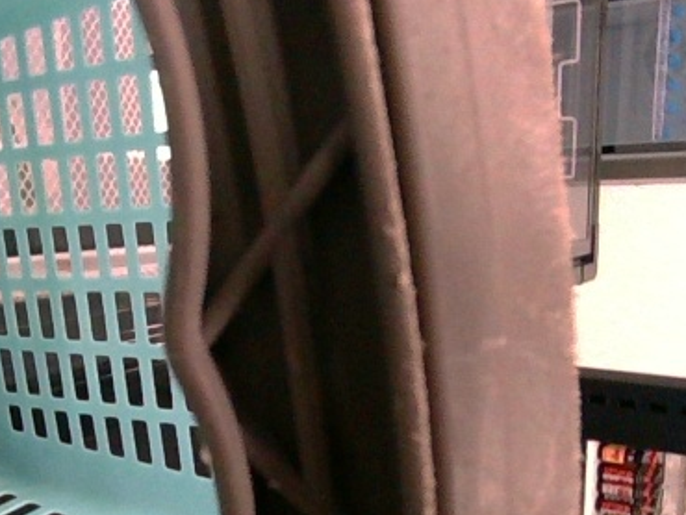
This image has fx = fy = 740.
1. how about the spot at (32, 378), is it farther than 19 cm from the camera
Yes
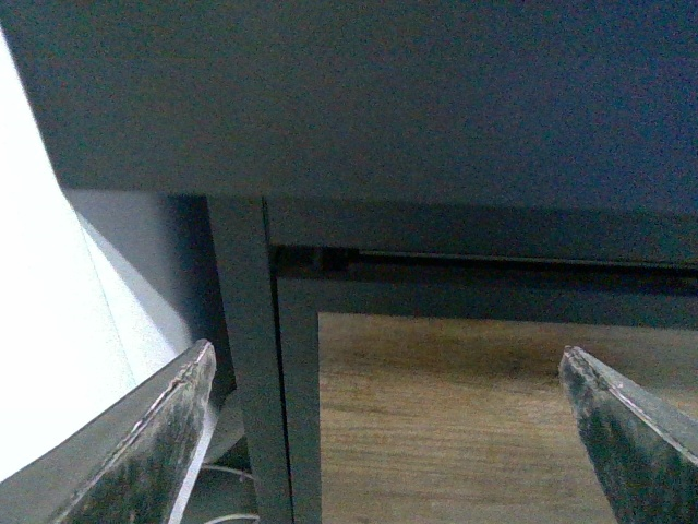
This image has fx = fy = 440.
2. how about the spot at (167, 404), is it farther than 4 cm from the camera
Yes
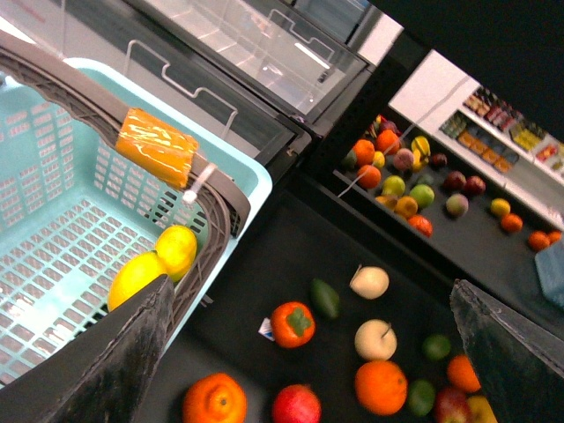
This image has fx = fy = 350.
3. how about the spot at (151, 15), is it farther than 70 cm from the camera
Yes
